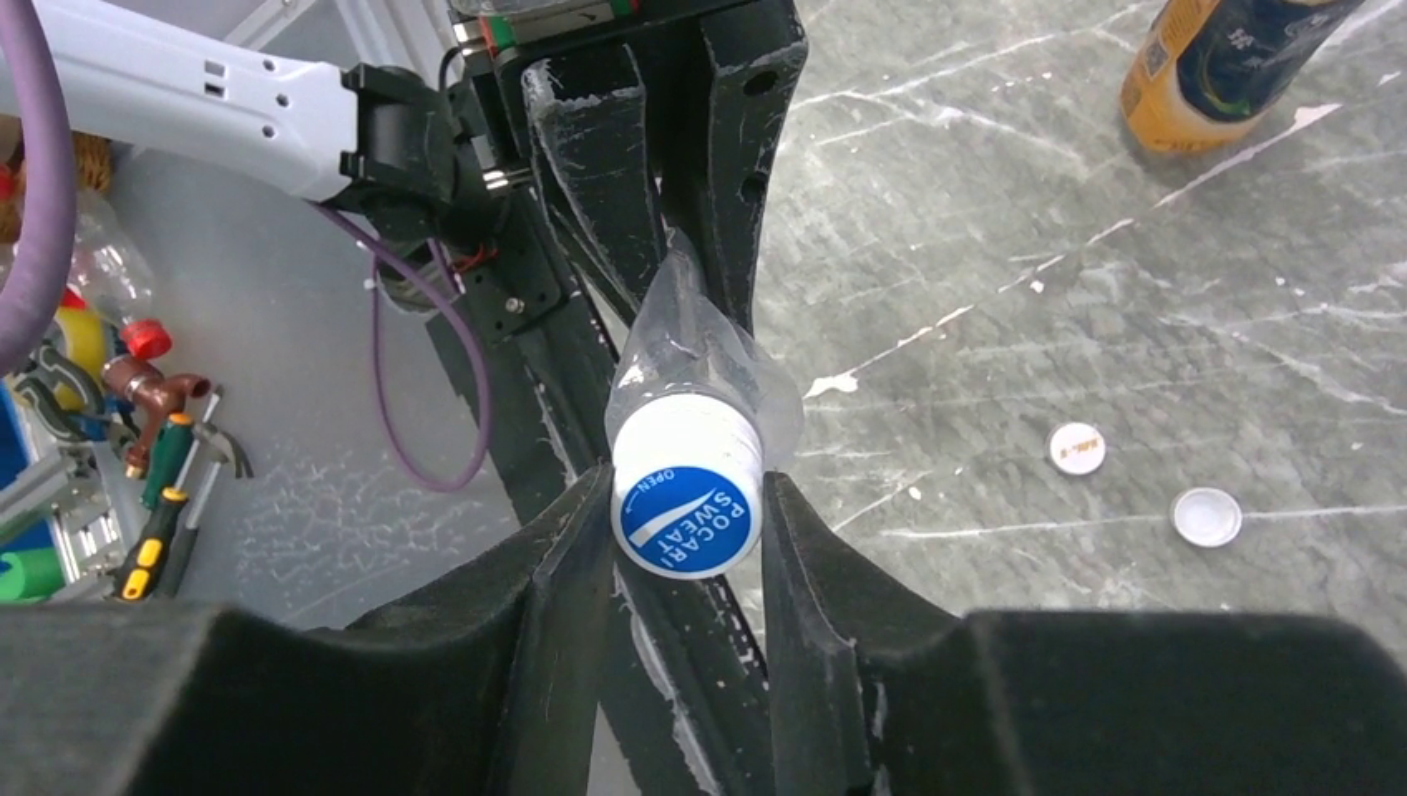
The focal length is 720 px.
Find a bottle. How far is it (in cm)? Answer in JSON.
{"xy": [705, 398], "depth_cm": 14.8}
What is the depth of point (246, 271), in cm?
61.5
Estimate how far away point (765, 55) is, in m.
0.14
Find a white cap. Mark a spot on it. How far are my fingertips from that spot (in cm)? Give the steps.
Where the fingertips would meet: pixel (688, 485), depth ≈ 14.9 cm
White cap: pixel (686, 506), depth ≈ 13.2 cm
Forward = object depth - fingertip depth = 13.2 - 14.9 = -1.7 cm
Right of the fingertips ≈ 0.0 cm
Down from the fingertips ≈ 0.2 cm
Total distance = √(forward² + right² + down²) = √((-1.7)² + 0.0² + 0.2²) = 1.7 cm
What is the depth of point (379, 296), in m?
0.57
